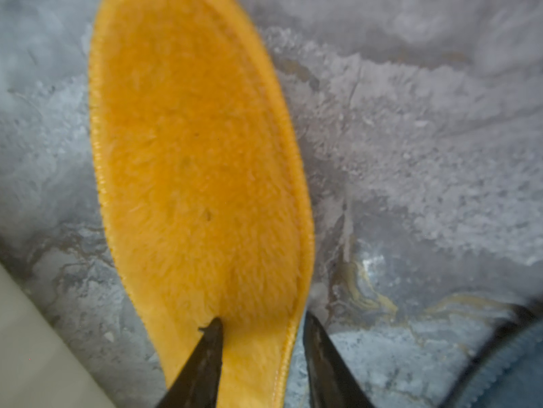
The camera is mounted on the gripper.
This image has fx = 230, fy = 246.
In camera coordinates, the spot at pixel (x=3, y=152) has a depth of 9 cm.
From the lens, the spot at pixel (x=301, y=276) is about 9 cm away.
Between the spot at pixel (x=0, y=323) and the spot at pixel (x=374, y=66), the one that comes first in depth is the spot at pixel (x=374, y=66).
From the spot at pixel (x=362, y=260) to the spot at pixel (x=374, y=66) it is 6 cm.
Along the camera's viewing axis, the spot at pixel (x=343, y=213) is 8 cm out.
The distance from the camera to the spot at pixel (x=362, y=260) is 9 cm.
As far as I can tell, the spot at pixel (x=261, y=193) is 8 cm from the camera.
